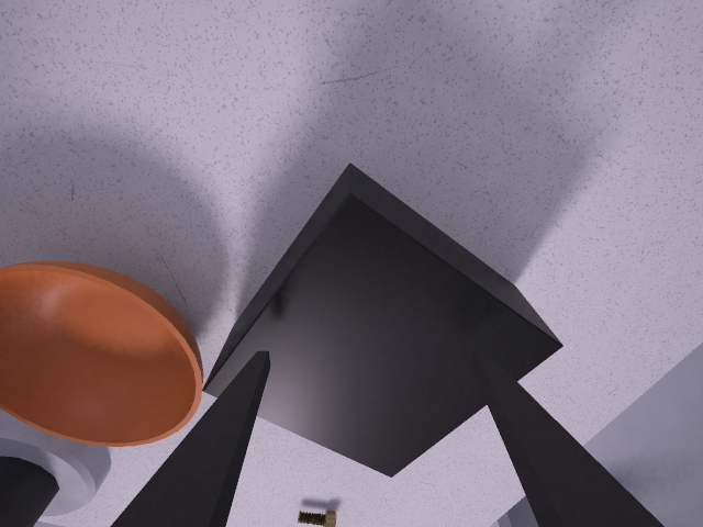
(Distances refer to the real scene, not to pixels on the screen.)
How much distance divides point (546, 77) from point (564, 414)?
0.653ft

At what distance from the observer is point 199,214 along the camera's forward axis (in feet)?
0.52

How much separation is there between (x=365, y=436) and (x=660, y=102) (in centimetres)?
18.6

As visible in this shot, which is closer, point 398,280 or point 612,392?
point 398,280

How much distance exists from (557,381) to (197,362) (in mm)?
202

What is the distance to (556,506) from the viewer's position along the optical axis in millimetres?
75

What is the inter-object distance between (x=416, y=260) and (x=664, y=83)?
0.12 meters

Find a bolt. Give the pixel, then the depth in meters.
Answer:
(317, 518), 0.265 meters

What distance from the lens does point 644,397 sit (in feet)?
3.80

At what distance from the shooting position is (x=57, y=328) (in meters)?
0.18

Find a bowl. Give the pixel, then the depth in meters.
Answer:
(95,355), 0.194 meters

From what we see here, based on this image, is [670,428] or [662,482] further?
[662,482]

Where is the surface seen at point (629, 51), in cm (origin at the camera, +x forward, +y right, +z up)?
(13.0, 10.4, 8.0)

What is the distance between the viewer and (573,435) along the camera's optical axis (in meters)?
0.23

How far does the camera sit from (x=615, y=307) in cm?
18.4

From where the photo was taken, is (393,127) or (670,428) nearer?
(393,127)

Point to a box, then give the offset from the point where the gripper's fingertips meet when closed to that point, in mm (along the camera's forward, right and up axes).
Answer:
(378, 329), offset (5, 3, 9)

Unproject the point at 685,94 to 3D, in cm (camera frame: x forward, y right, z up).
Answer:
(13.7, 13.2, 6.6)

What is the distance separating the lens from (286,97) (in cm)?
13.7

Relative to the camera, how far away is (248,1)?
123 mm
